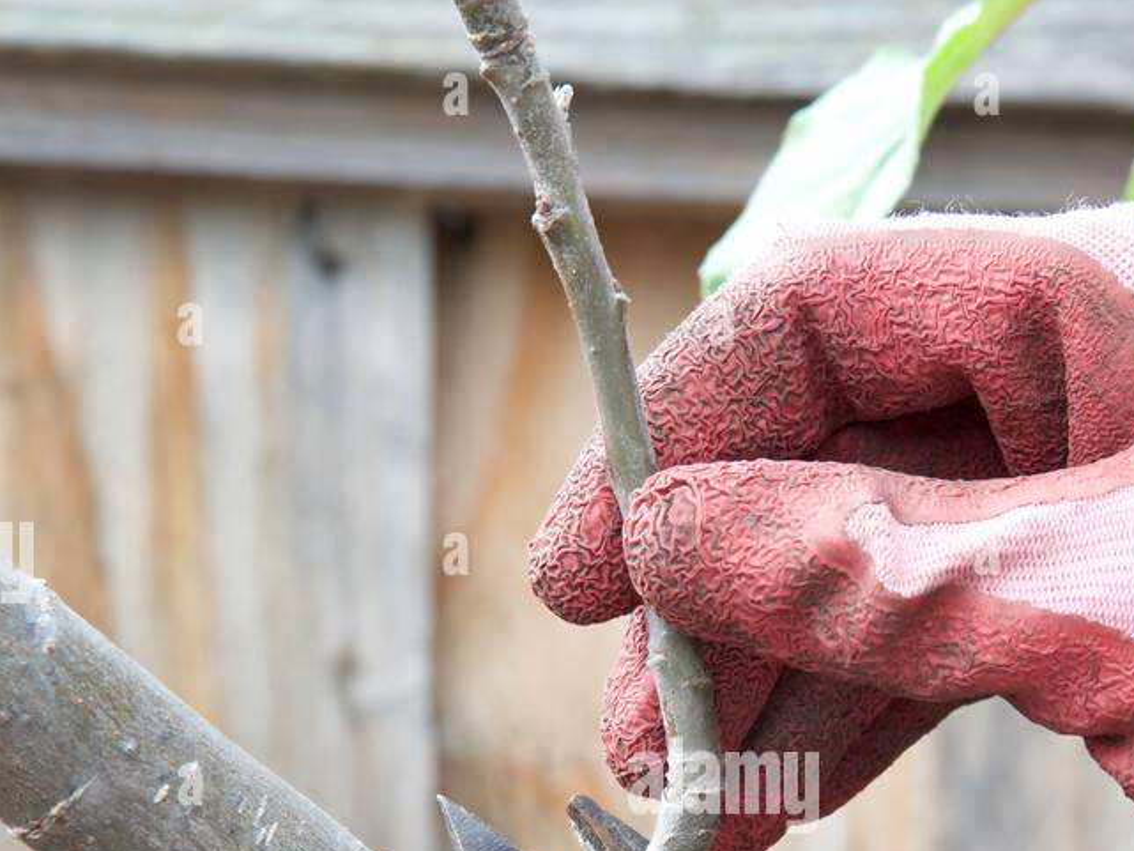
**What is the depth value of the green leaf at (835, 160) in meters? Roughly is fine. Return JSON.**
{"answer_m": 0.66}

